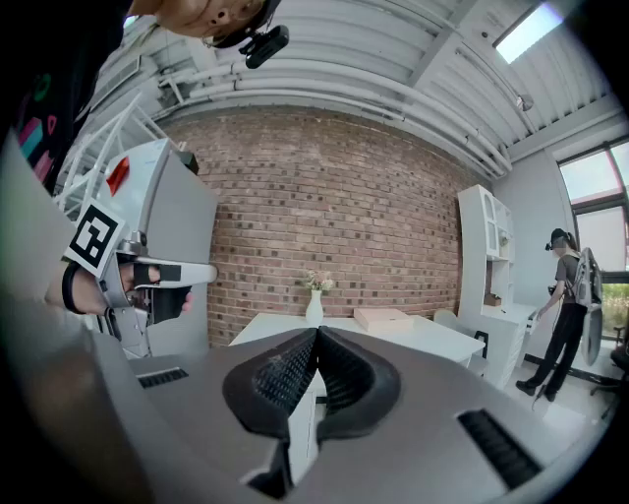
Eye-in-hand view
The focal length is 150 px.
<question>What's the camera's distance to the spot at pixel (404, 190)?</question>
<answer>1146 millimeters</answer>
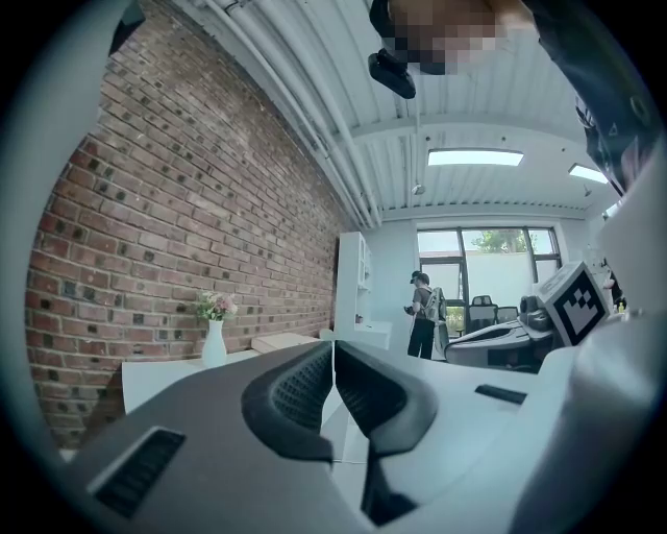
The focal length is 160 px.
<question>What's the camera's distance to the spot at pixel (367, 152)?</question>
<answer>1853 millimeters</answer>
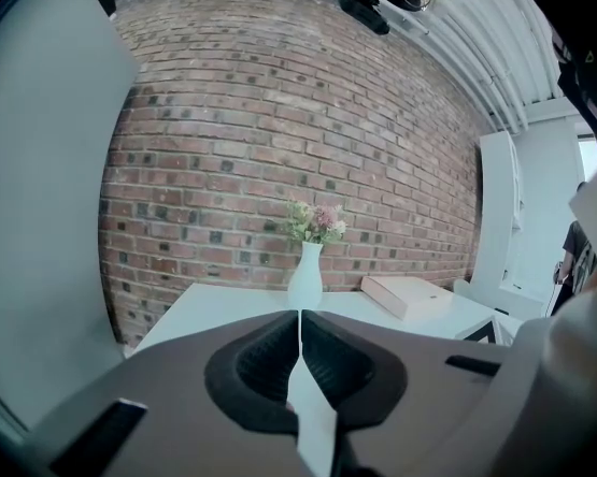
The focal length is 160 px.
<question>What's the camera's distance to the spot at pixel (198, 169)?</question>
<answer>468 millimeters</answer>
